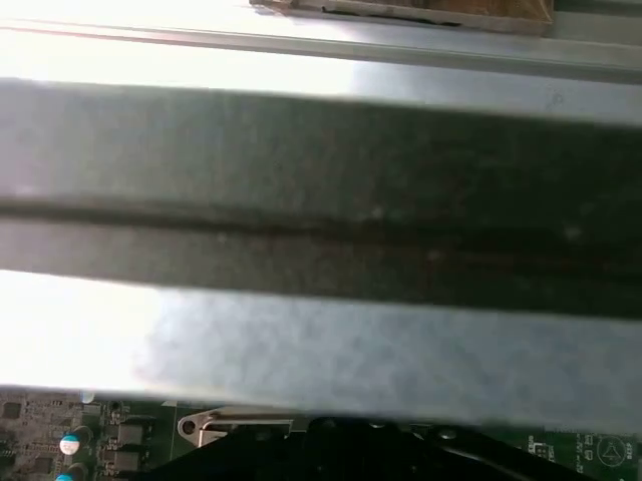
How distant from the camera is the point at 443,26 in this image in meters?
0.211

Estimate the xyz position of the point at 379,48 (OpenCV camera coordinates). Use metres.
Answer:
(0.032, -0.104, 0.209)

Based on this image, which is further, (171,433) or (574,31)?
(574,31)

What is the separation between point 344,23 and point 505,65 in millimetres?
88

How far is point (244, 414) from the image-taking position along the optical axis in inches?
6.49

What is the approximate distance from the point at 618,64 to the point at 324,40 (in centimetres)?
15.7

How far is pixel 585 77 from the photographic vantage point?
0.688 ft

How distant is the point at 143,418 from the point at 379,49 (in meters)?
0.210

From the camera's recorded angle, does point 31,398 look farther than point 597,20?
No

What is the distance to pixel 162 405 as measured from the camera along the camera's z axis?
0.544 ft

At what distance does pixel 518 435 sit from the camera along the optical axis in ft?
0.551

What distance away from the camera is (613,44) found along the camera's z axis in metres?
0.212

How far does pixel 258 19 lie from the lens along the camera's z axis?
0.210m

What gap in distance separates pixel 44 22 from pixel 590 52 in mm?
291

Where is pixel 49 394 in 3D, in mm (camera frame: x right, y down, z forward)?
(-113, 63, 165)

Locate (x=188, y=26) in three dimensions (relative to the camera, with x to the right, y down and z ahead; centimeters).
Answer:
(-6.9, -11.6, 20.9)

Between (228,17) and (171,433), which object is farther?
(228,17)

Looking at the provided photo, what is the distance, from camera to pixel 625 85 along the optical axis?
0.209 m

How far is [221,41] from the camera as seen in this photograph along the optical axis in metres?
0.210

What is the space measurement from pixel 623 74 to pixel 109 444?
307 millimetres

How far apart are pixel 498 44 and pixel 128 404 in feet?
0.824
